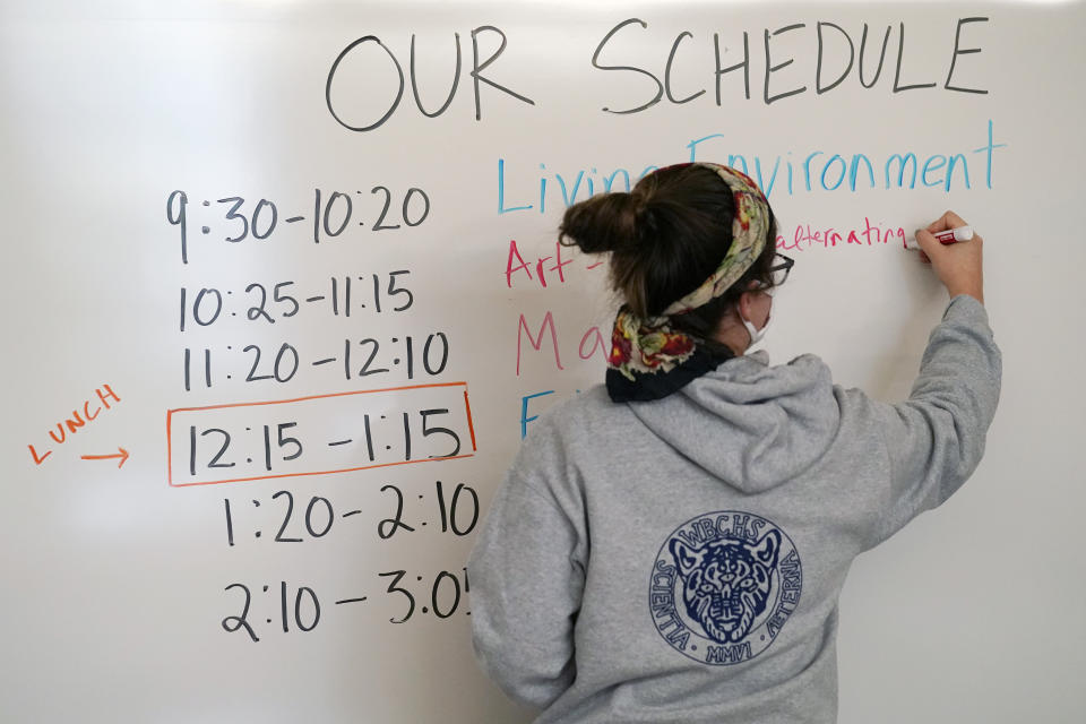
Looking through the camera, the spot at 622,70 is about 1.6 meters away.
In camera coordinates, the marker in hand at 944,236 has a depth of 1.7 meters.
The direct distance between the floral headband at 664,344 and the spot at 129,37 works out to 0.8 meters.
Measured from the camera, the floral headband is 1.3 meters away.
